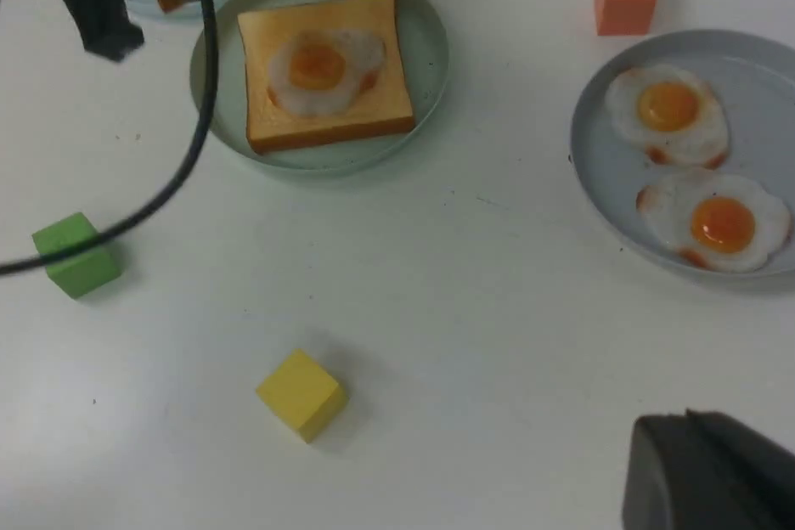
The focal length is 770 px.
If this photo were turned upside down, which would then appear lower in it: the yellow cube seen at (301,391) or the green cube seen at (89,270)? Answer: the green cube
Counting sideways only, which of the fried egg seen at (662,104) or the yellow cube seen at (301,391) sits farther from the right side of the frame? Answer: the yellow cube
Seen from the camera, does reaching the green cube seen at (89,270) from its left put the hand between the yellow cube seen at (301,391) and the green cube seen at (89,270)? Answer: no
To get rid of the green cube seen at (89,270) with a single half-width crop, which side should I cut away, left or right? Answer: left
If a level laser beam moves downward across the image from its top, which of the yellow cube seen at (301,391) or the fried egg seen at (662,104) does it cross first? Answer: the fried egg
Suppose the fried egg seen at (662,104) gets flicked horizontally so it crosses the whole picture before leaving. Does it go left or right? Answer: left
